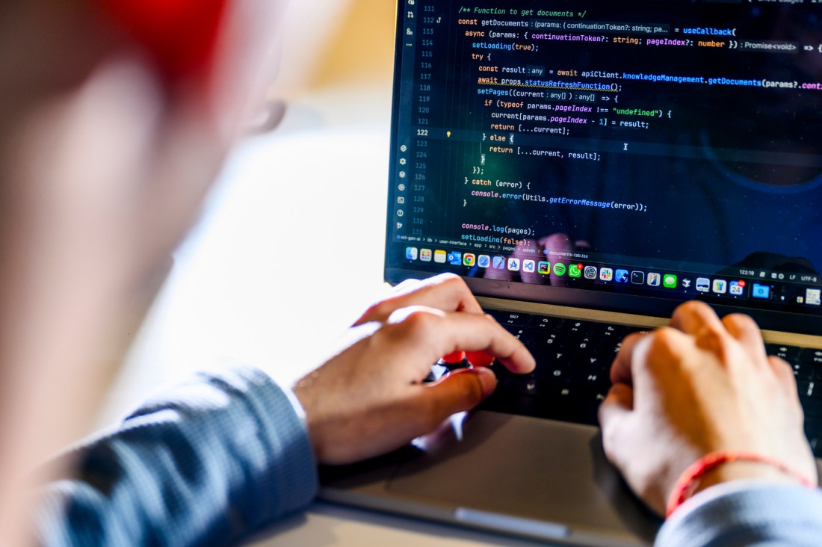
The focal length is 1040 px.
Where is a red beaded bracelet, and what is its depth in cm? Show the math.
Location: (714, 462)
Endpoints: (675, 485), (802, 474)
Size in the image = sqrt((802 - 675)**2 + (485 - 474)**2) = 127 px
Physical size ~ 6.0 cm
Depth = focal length * physical size / size in the image = 1040 * 6.0 / 127 = 49.1 cm
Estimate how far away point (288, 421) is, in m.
0.52
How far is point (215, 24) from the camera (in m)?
0.35
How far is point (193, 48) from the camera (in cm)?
34.8
